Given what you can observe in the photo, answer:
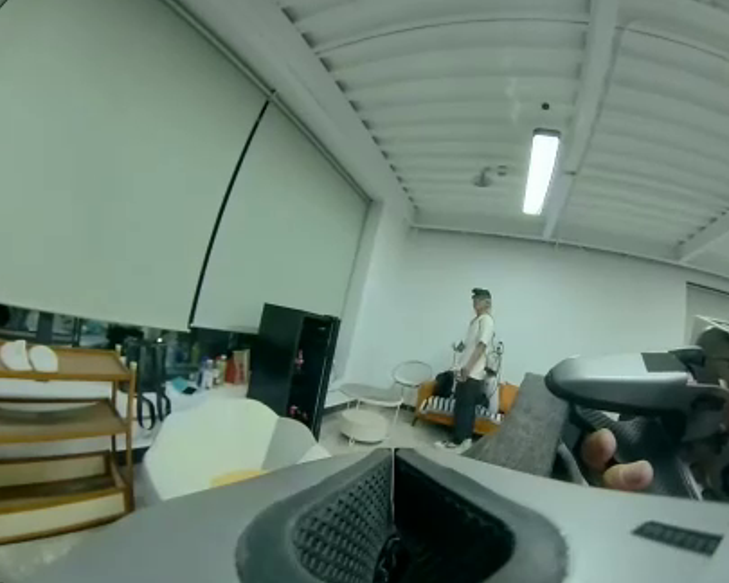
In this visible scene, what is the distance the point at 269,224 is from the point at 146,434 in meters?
1.653

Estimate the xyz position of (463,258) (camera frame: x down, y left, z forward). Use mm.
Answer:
(-494, -1411, 3731)

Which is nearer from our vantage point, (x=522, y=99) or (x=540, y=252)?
(x=522, y=99)

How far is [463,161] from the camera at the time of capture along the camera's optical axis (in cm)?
261.3

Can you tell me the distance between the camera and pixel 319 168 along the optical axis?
251.6cm

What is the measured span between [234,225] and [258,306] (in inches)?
25.79

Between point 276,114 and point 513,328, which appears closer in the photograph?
point 276,114

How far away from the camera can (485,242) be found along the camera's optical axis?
11.983 ft

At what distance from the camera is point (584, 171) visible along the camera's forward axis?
2053 mm

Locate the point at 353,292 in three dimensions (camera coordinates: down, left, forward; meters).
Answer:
(0.009, 0.129, 3.214)

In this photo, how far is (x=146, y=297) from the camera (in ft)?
4.471

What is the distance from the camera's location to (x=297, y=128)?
2.178 m

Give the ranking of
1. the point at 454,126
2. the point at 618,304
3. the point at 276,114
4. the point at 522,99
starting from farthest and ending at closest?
the point at 618,304
the point at 454,126
the point at 276,114
the point at 522,99

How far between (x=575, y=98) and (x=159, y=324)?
314.6 cm

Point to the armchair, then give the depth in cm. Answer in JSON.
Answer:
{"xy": [218, 441], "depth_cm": 116.3}

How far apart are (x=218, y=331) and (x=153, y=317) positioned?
0.811 metres

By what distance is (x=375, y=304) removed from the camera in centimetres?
348.6

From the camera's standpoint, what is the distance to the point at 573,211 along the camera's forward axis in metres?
2.730
